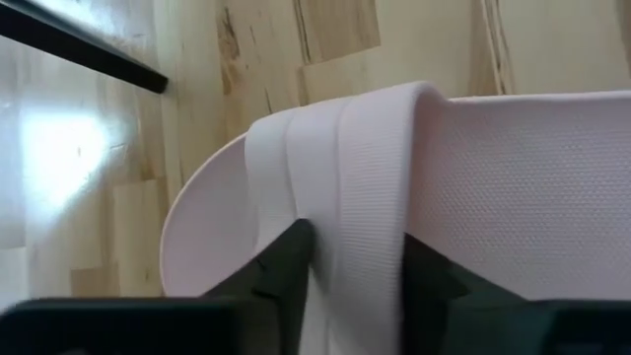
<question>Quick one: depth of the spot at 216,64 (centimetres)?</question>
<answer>18.1 centimetres</answer>
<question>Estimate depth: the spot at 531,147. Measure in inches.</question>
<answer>4.1 inches</answer>
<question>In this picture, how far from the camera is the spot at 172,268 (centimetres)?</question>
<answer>14.8 centimetres</answer>
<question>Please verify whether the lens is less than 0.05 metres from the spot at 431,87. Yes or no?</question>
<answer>no</answer>
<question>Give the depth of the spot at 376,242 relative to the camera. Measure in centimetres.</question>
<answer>8.8 centimetres</answer>
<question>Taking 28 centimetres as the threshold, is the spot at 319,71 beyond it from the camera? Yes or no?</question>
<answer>no</answer>
